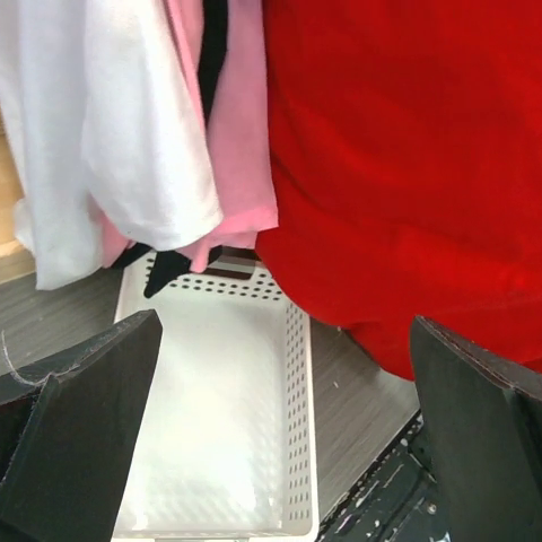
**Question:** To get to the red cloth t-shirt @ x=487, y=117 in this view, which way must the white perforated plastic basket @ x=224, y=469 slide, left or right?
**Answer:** Right

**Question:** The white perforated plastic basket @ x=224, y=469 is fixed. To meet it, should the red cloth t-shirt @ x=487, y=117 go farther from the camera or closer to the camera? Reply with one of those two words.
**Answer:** Farther

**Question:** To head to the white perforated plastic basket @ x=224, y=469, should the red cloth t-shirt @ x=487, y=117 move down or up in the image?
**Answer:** Down

